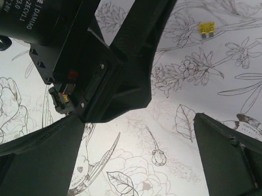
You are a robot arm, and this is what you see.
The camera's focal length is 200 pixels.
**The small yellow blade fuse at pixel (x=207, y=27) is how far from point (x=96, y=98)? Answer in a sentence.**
The distance separating point (x=96, y=98) and the small yellow blade fuse at pixel (x=207, y=27) is roughly 18.9 cm.

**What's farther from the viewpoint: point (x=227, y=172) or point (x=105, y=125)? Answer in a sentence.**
Of the two, point (x=227, y=172) and point (x=105, y=125), the farther is point (x=105, y=125).

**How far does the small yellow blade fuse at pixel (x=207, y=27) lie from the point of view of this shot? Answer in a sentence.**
From the lens, the small yellow blade fuse at pixel (x=207, y=27) is about 24.2 cm away.

